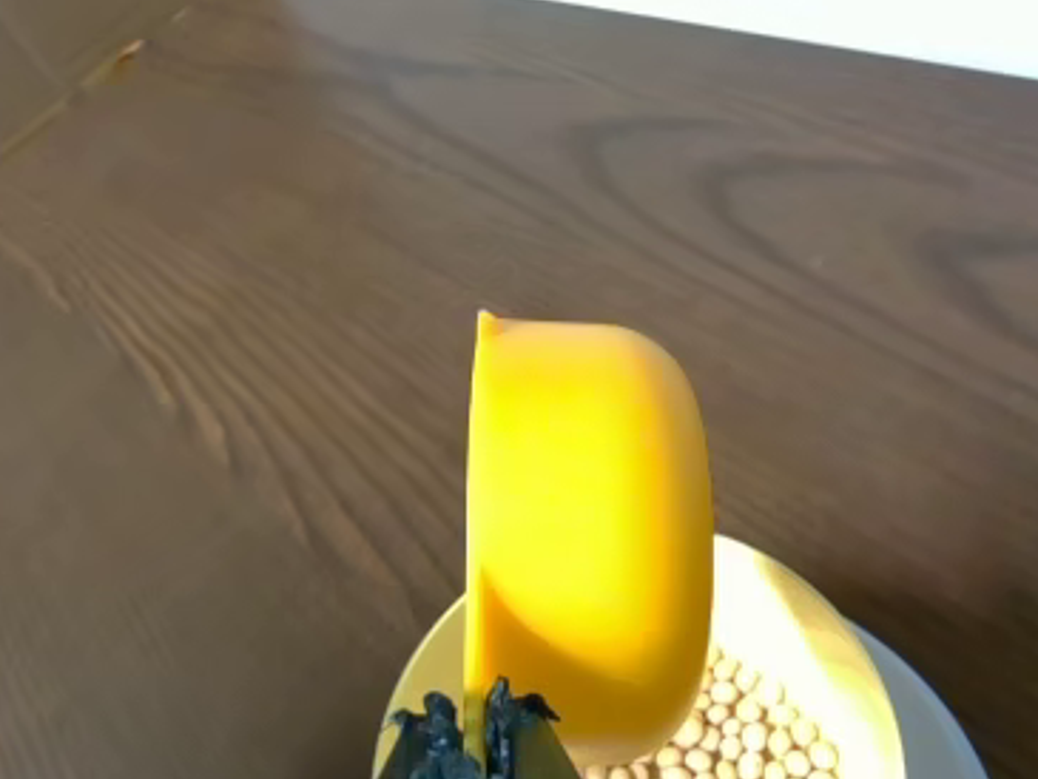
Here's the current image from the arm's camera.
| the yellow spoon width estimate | 1.2 inches |
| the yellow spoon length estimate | 2.2 inches |
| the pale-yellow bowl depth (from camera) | 8.7 inches |
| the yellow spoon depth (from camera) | 4.3 inches |
